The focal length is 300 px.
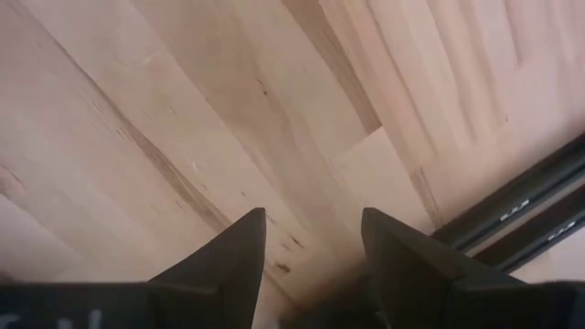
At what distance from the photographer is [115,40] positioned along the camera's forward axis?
16.8cm

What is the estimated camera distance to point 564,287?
0.122 feet

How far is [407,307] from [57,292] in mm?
73

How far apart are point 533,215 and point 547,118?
9.4 cm

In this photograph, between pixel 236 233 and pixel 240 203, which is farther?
pixel 240 203

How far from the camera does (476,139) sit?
238 mm

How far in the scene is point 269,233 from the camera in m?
0.229

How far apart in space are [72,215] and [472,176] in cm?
30.5

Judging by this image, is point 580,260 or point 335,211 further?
point 580,260

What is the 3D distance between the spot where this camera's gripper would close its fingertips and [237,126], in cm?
10.9

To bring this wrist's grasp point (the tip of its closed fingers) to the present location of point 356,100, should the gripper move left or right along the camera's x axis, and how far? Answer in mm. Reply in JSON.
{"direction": "right", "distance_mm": 36}

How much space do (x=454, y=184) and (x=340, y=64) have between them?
14.3 cm

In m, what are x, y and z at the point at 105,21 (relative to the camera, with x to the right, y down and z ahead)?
(-0.103, -0.081, 0.164)

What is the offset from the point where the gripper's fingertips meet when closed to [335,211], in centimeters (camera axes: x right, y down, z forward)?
(2.5, 1.7, 12.5)

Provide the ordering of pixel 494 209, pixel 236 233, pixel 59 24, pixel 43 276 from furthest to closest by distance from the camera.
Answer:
pixel 494 209, pixel 43 276, pixel 59 24, pixel 236 233

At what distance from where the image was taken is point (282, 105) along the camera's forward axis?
7.82 inches

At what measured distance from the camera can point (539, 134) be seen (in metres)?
0.249

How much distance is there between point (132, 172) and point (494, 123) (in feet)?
0.902

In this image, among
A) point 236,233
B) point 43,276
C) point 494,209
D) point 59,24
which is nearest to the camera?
point 236,233

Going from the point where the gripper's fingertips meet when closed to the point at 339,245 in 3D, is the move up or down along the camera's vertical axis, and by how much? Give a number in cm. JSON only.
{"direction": "down", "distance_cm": 4.7}

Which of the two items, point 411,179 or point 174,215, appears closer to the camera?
point 174,215

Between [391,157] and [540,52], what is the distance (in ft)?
0.453

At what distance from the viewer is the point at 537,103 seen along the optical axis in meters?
0.238

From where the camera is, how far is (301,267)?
0.246m

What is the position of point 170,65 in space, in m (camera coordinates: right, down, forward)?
(-0.072, -0.061, 0.177)

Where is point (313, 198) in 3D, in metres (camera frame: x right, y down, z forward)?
(0.018, 0.025, 0.227)

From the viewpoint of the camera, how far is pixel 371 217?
0.323 feet
